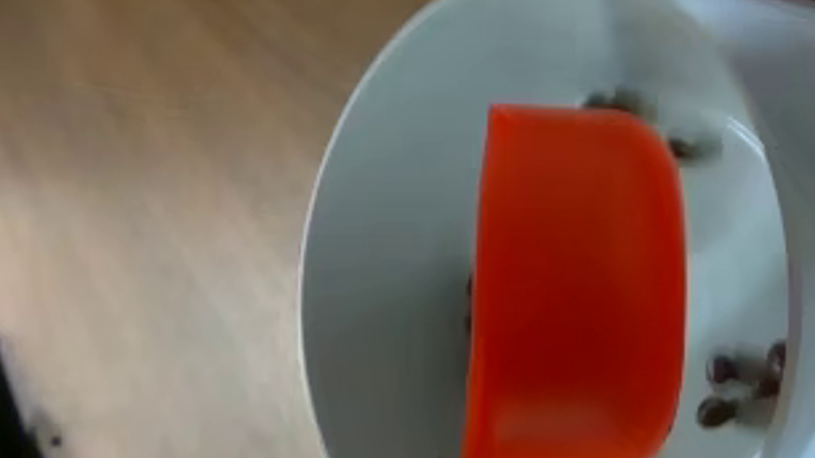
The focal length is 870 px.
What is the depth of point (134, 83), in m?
0.481
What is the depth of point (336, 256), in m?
0.201
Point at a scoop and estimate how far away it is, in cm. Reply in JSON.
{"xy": [579, 211], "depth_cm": 11.3}
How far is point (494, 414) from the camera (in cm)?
10.6
